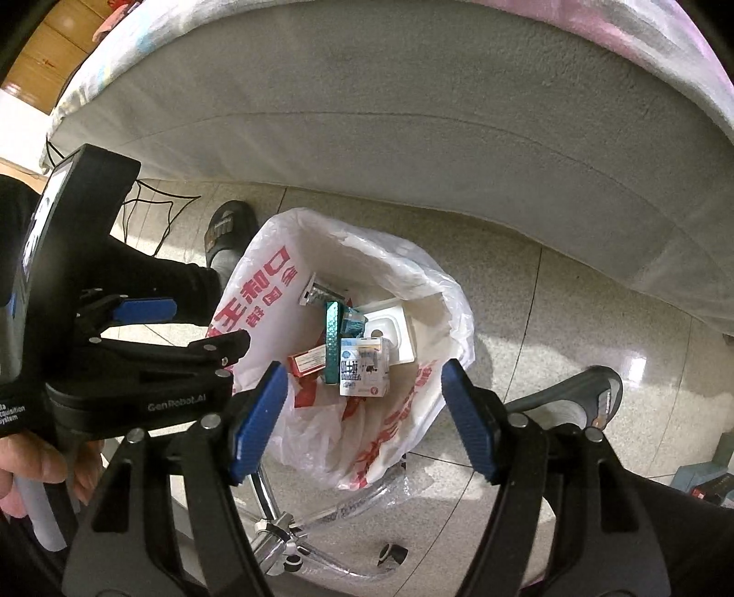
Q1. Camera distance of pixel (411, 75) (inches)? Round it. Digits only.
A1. 3

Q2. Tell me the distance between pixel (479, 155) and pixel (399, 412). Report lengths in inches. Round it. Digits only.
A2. 10

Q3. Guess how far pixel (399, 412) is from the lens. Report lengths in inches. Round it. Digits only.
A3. 11

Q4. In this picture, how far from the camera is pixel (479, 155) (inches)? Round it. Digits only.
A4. 5

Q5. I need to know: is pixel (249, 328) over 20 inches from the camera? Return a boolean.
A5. false

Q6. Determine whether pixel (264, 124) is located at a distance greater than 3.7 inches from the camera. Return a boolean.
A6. true

